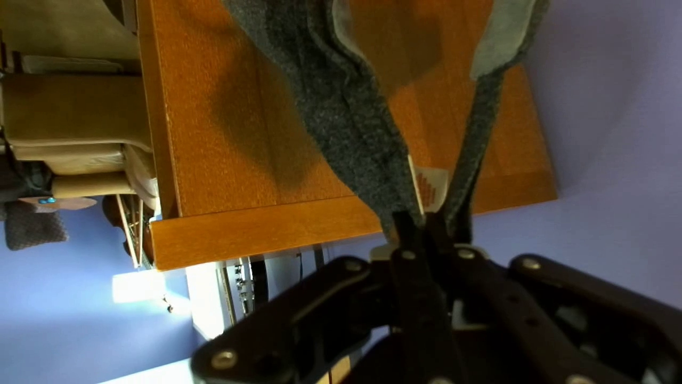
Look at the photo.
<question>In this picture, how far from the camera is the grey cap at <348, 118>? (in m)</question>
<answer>0.165 m.</answer>
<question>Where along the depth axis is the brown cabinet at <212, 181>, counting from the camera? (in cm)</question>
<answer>27.2 cm.</answer>
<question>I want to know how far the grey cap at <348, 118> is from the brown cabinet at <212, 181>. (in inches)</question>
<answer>5.7 in.</answer>
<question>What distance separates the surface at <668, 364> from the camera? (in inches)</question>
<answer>3.5 in.</answer>
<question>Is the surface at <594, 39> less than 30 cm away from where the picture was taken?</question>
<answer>Nope.</answer>
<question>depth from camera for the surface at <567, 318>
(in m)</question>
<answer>0.112 m.</answer>
